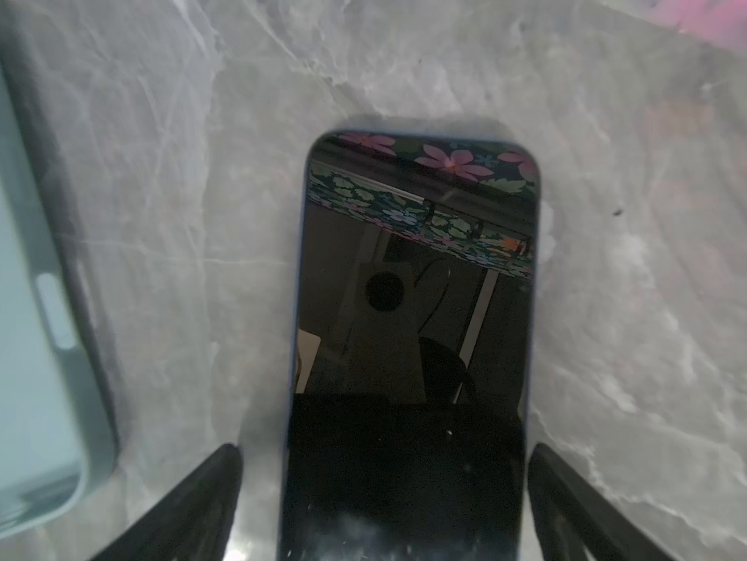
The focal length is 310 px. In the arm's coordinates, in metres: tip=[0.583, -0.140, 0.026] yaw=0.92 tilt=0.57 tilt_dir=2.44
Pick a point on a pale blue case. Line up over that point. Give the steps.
Pale blue case: pixel (36, 442)
Spot straight below the gripper: (383, 463)
Error right in the image ≈ -0.111 m
Error up in the image ≈ 0.004 m
Image right, in the arm's axes = (cos(yaw), sin(yaw)) = (cos(0.92), sin(0.92)) = (0.606, 0.796)
Image up, in the arm's axes = (-sin(yaw), cos(yaw)) = (-0.796, 0.606)
Move = error right × image right + error up × image up = -0.111 × (0.606, 0.796) + 0.004 × (-0.796, 0.606) = (-0.070, -0.086) m
Goal = tip + move = (0.583, -0.140) + (-0.070, -0.086) = (0.513, -0.226) m
Distance to move = √((-0.070)² + (-0.086)²) = 0.111 m
Lined up to begin with (within 0.02 m)? 0.111 ≥ 0.02, so no
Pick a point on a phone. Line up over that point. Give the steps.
Phone: pixel (403, 482)
Spot straight below the gripper: (383, 463)
Error right in the image ≈ 0.006 m
Error up in the image ≈ -0.005 m
Image right, in the arm's axes = (cos(yaw), sin(yaw)) = (cos(0.92), sin(0.92)) = (0.606, 0.796)
Image up, in the arm's axes = (-sin(yaw), cos(yaw)) = (-0.796, 0.606)
Move = error right × image right + error up × image up = 0.006 × (0.606, 0.796) + (-0.005) × (-0.796, 0.606) = (0.008, 0.002) m
Goal = tip + move = (0.583, -0.140) + (0.008, 0.002) = (0.591, -0.138) m
Distance to move = √(0.008² + 0.002²) = 0.008 m
Lined up to begin with (within 0.02 m)? 0.008 < 0.02, so yes
